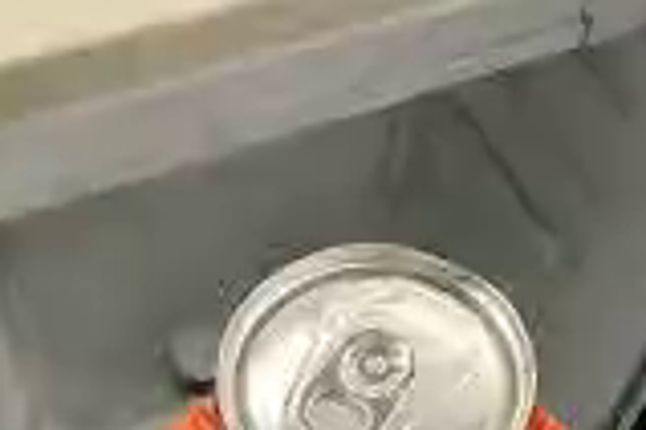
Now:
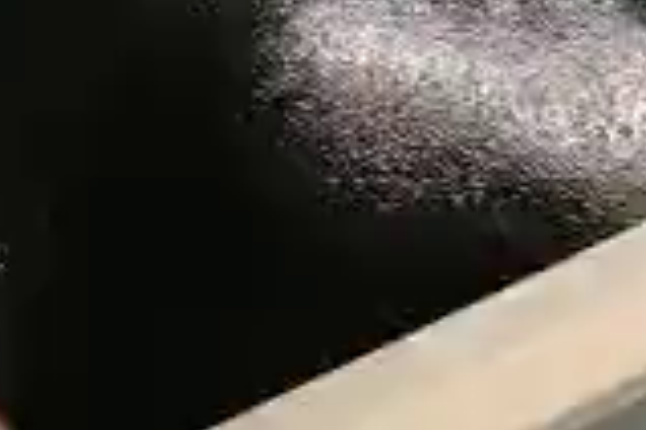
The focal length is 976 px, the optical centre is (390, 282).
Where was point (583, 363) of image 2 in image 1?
out of view
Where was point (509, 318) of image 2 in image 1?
out of view
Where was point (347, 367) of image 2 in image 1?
out of view
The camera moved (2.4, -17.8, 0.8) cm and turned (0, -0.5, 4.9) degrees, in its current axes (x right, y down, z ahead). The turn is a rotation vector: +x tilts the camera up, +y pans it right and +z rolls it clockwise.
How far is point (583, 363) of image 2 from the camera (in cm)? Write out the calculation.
Same point in image 1: out of view, so can't triangulate
Estimated depth: about 32.4 cm
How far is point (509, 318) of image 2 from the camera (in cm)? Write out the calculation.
Same point in image 1: out of view, so can't triangulate
Estimated depth: about 33.4 cm
